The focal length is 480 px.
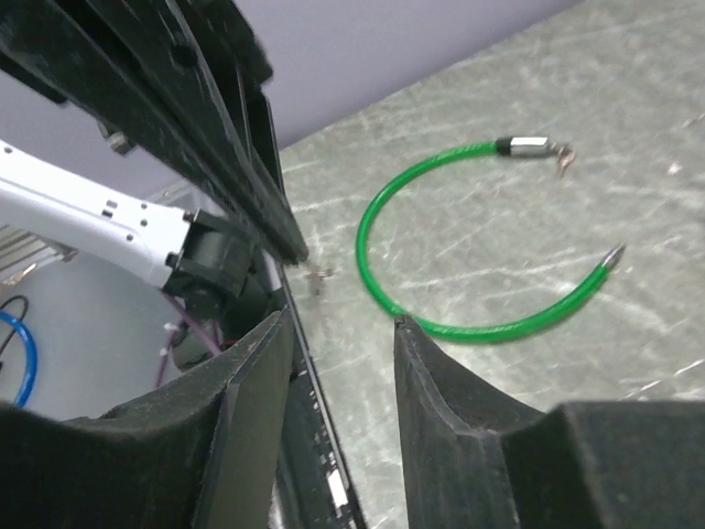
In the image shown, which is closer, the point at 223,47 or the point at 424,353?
the point at 424,353

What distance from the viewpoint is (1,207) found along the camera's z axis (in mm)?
383

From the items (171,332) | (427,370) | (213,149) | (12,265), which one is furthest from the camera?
(12,265)

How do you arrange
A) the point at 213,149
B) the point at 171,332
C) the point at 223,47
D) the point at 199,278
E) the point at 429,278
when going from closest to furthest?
the point at 213,149
the point at 223,47
the point at 199,278
the point at 429,278
the point at 171,332

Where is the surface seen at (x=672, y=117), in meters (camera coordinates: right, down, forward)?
(0.365, -0.167, 0.534)

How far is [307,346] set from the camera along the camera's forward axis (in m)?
0.518

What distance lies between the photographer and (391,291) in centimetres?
52.4

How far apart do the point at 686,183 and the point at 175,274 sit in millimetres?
515

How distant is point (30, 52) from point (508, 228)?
0.468 meters

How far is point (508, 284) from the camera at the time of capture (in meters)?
0.485

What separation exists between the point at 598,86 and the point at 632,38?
0.330ft

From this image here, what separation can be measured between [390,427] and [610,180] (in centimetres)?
35.3

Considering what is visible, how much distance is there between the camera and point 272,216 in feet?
0.580

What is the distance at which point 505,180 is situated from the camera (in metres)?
0.556

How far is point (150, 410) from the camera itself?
74 mm

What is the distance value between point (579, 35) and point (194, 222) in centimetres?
57.8

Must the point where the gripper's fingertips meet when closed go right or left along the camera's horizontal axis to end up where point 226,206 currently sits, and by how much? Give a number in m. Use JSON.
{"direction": "left", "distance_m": 0.042}

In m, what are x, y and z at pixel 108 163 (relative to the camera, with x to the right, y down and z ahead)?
(-0.349, -0.144, 0.683)

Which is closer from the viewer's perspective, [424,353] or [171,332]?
[424,353]

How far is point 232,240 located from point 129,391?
24.2 centimetres

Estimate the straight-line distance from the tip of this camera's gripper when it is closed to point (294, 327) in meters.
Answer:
0.395

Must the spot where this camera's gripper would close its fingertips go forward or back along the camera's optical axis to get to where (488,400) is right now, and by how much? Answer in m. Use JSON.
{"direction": "back", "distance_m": 0.070}

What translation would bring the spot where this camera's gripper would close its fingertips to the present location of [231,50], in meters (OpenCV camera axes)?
(-0.044, -0.102, 0.037)

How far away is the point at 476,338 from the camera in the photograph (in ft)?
1.504

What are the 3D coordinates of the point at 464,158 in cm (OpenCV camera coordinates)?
(14.0, -13.3, 59.4)

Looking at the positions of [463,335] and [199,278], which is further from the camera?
[463,335]

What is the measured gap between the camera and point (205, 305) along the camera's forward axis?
45.8 centimetres
